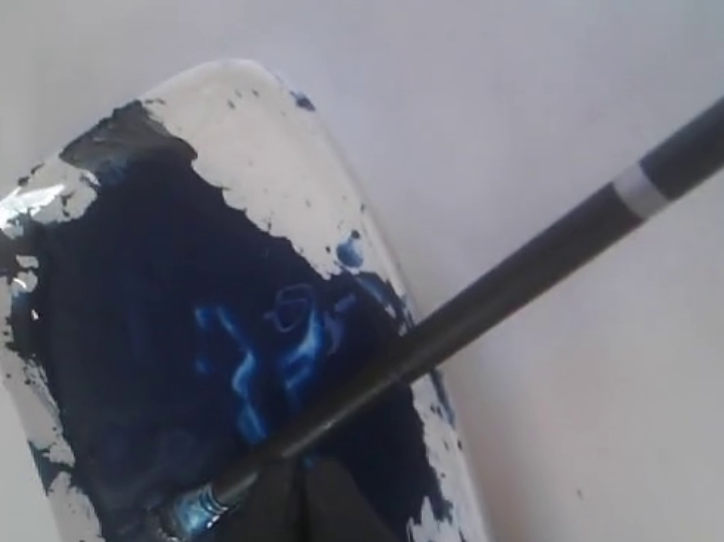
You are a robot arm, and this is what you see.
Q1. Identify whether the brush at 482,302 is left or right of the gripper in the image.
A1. right

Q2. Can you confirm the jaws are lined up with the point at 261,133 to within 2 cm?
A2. no

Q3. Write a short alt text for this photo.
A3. A dark-handled brush rests across a white dish coated with dark blue paint.

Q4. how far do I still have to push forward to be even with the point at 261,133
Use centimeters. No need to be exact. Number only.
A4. 12

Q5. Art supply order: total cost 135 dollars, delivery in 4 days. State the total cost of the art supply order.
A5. The total cost of the order is 135 dollars.

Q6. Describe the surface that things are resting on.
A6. They are on a plain, pale whitish surface.

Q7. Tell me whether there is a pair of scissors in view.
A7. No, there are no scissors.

